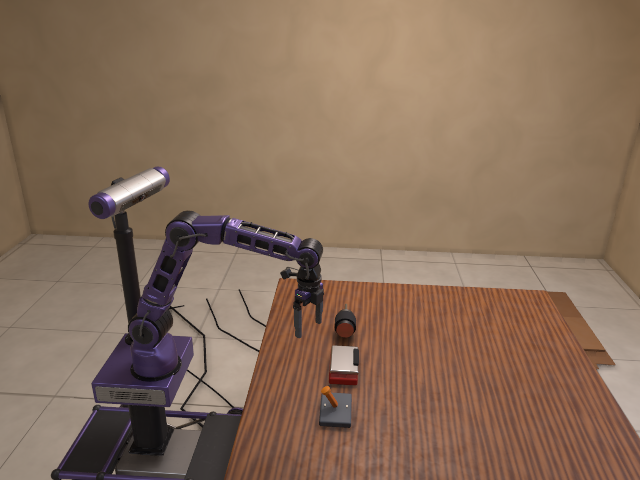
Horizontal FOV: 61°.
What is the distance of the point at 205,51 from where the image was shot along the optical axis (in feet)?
13.186

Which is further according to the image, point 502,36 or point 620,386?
point 502,36

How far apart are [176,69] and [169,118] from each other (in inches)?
15.06

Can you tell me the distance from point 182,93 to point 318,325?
2.670m

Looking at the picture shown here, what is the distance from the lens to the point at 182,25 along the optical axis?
395.4 centimetres

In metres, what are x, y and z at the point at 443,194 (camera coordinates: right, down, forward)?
(0.995, -0.366, 4.363)

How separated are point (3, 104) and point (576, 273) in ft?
15.475

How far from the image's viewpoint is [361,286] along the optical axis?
8.171 ft

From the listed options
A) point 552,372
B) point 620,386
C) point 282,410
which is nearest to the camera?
point 282,410

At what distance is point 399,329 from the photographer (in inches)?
85.73

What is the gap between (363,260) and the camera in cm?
440.3

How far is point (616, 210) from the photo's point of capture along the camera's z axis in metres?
4.323

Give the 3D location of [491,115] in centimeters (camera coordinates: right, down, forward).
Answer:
(129.2, -93.8, 408.1)

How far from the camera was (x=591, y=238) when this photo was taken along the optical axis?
4439 mm

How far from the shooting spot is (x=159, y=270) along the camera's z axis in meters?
1.535

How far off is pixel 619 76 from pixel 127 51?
11.856ft

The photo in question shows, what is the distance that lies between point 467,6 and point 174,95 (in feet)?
7.366

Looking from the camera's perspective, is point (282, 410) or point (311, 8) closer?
point (282, 410)

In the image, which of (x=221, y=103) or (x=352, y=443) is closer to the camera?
(x=352, y=443)

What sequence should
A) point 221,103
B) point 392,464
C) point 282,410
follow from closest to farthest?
point 392,464
point 282,410
point 221,103

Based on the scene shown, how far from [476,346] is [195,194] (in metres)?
3.022

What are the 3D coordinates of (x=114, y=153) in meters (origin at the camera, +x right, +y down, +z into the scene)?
(-1.667, -0.702, 4.394)

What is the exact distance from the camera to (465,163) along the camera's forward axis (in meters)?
4.246
